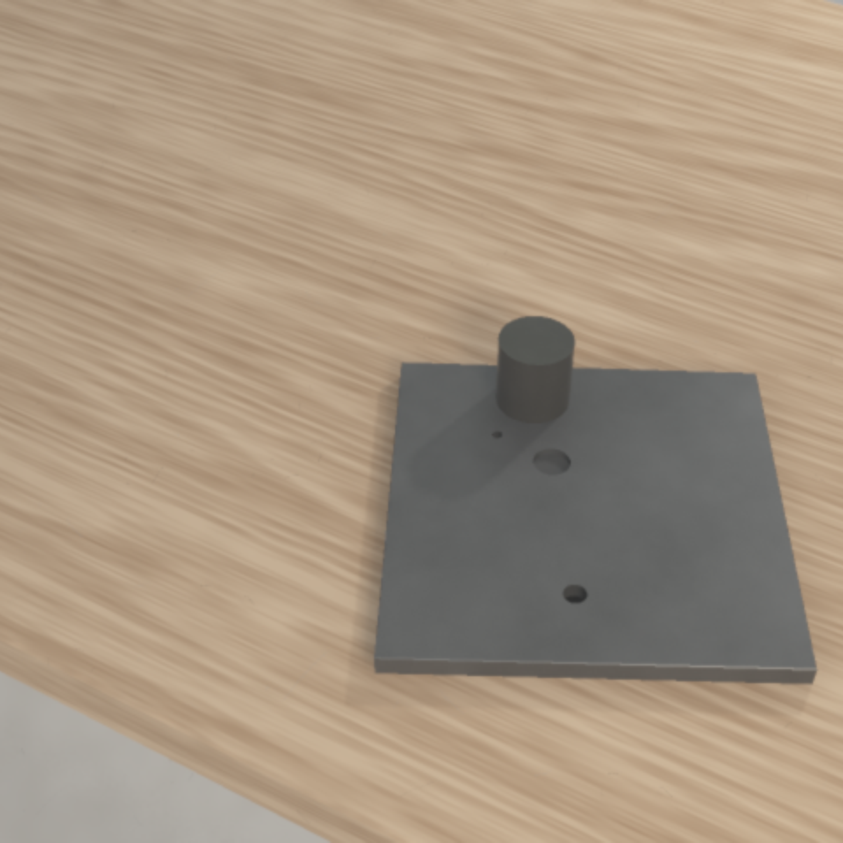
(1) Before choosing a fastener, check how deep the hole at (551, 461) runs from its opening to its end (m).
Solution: 0.004
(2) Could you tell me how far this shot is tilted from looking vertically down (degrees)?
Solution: 47
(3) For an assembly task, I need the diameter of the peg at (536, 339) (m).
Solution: 0.036
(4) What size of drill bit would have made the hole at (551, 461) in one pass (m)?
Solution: 0.017
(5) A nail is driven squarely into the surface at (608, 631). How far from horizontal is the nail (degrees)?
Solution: 90
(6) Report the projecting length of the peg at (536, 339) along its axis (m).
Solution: 0.036
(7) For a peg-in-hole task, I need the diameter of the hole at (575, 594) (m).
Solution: 0.010
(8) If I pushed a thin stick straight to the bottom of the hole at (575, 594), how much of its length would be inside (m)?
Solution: 0.008
